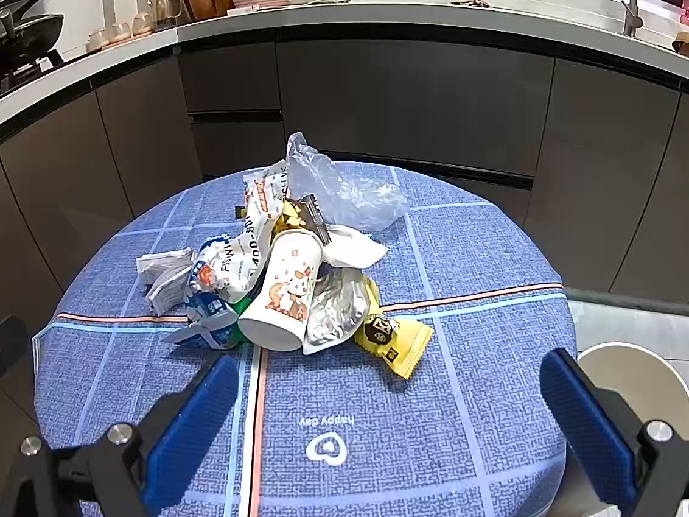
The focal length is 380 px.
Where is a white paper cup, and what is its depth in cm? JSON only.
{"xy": [276, 318], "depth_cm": 25.7}
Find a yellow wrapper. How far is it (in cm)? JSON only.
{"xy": [397, 343], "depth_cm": 25.9}
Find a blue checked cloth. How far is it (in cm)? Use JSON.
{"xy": [448, 475], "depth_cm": 20.8}
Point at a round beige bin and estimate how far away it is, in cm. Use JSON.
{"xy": [651, 387], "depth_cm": 38.0}
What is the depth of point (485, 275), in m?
0.362
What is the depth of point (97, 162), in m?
0.708
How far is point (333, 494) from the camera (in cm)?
19.8
